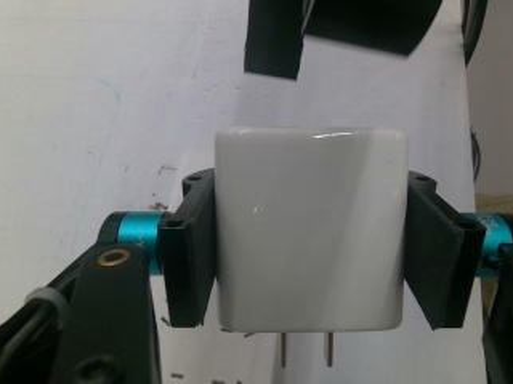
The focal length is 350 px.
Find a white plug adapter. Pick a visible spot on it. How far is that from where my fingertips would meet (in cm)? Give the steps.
Where the fingertips would meet: at (303, 215), depth ≈ 11.4 cm
White plug adapter: at (310, 183), depth ≈ 8.7 cm
Ahead = object depth - fingertip depth = 8.7 - 11.4 = -2.7 cm
Right of the fingertips ≈ -0.1 cm
Down from the fingertips ≈ -1.0 cm
Total distance = √(ahead² + right² + down²) = √((-2.7)² + (-0.1)² + (-1.0)²) = 2.9 cm
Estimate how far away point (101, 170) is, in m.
0.288
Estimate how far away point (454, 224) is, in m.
0.073
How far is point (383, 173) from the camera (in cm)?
8.8
